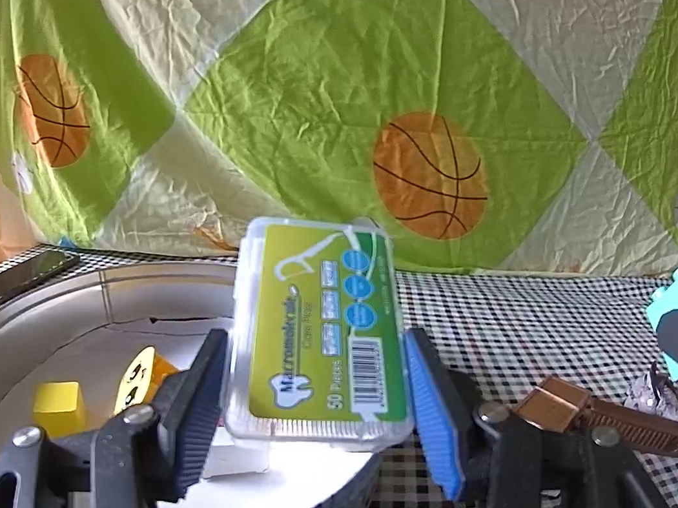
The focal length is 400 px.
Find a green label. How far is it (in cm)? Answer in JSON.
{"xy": [328, 356], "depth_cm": 10.6}
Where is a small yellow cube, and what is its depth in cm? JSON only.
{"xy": [60, 412], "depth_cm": 17.7}
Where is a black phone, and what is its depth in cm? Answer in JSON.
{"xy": [31, 272], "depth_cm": 40.6}
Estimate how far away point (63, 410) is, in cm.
17.9
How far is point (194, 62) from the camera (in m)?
0.43
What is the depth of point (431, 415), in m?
0.09
